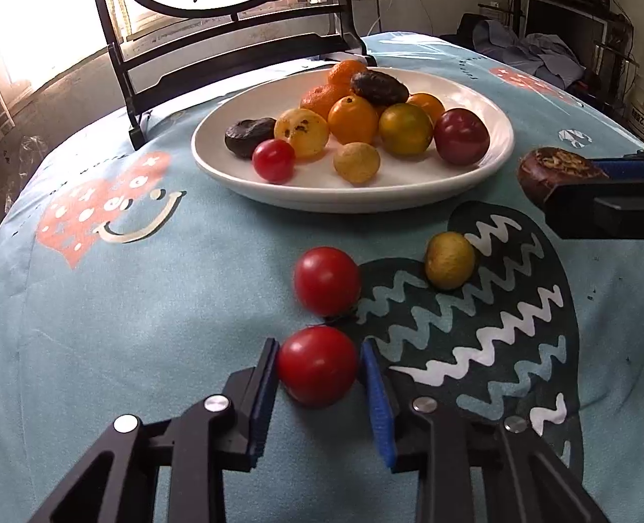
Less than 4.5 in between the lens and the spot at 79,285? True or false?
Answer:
False.
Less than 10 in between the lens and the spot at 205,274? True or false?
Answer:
True.
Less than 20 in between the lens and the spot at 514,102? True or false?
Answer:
True.
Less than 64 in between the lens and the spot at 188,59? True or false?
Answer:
True.
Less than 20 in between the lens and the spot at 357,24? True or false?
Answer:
False.
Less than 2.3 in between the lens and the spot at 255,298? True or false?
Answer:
False.
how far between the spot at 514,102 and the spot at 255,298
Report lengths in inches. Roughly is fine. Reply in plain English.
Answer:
Somewhere around 14 in.
